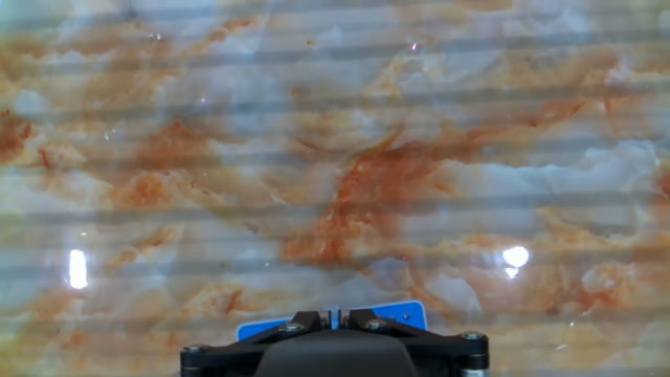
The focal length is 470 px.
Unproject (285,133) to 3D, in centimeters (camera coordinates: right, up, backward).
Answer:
(-4.1, 4.7, -36.1)

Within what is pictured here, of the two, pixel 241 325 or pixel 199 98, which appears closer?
pixel 241 325

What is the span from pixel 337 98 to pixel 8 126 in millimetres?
265

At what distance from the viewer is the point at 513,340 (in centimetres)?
32.9

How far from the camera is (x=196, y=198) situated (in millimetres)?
359

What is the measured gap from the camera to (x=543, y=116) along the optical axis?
1.144 ft

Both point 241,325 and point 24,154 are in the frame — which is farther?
point 24,154

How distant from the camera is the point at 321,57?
36.8 cm

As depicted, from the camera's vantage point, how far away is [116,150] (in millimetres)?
369

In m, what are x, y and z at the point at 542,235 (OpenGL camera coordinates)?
(0.145, -0.028, -0.338)

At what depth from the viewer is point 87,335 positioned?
35.1 cm

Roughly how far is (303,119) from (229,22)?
0.100 meters

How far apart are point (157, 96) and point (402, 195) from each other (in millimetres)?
206

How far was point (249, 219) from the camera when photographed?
354 mm

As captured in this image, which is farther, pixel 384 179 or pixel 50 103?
pixel 50 103

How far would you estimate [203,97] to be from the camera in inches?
14.56

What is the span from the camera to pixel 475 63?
0.358 metres

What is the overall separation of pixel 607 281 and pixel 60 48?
0.453 m

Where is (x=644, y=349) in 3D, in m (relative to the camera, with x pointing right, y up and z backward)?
(0.208, -0.105, -0.323)

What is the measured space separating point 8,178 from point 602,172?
0.450 m

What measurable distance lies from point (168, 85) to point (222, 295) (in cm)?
16.9
